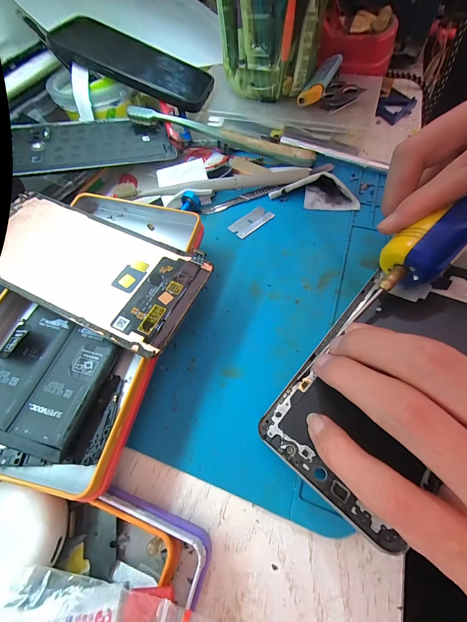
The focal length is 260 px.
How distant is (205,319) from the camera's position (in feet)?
0.576

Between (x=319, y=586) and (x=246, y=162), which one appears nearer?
(x=319, y=586)

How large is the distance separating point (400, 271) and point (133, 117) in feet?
0.876

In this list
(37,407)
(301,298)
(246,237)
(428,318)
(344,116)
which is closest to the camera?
(37,407)

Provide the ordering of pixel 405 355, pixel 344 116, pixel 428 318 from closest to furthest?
1. pixel 405 355
2. pixel 428 318
3. pixel 344 116

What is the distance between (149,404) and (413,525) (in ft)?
0.426

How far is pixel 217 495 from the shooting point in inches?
5.07

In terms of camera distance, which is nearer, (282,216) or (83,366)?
(83,366)

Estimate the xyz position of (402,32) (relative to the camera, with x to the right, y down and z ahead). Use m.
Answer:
(0.204, -0.336, 0.308)

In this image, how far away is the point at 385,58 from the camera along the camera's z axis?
0.908 feet

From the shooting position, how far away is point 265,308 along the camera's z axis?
178mm

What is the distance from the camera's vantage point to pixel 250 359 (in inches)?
6.34

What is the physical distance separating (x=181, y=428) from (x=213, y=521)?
0.046 metres

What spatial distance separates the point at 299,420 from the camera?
13.4 centimetres

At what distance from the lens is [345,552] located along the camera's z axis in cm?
11.6

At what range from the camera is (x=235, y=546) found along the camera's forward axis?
119 mm

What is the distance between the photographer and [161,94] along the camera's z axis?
0.794ft

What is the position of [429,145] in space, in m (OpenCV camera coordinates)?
(0.113, -0.096, 0.147)

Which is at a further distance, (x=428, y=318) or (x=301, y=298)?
(x=301, y=298)

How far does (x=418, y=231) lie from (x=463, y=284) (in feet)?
0.155

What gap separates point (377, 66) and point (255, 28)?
0.152 meters

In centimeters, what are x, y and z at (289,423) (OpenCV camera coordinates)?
(2.9, 5.9, 13.4)

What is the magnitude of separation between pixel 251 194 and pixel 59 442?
0.227 metres
